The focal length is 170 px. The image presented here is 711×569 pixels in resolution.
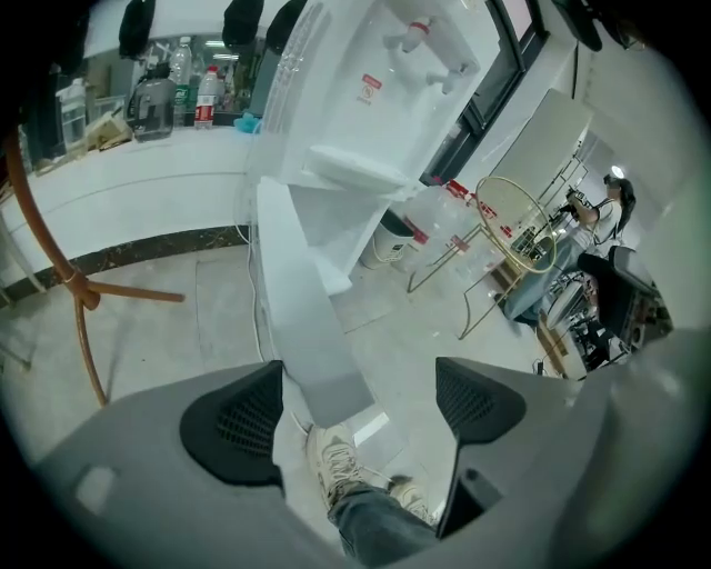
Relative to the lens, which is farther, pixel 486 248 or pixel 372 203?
pixel 486 248

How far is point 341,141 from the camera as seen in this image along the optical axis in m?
0.221

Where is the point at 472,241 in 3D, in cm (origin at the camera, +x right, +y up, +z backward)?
(86.5, 28.9, -109.8)

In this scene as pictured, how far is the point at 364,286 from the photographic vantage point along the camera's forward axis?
2.398 feet

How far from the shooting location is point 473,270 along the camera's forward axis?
3.857 feet

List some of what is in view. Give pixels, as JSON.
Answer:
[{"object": "white water dispenser", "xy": [383, 101]}]

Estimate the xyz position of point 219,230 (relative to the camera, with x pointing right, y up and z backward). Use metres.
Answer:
(-0.495, 0.179, -0.494)

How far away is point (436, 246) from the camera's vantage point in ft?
2.641

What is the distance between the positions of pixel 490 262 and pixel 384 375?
1175 millimetres

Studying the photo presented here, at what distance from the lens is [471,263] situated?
1169mm

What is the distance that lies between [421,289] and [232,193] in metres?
0.944

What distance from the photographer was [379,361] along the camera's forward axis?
53.3 cm

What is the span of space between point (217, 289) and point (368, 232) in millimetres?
518

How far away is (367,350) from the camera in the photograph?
541 millimetres

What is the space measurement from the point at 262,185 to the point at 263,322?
402mm

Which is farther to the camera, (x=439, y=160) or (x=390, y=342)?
(x=439, y=160)

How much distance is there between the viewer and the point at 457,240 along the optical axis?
1.026 m

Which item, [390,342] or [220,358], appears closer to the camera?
[220,358]
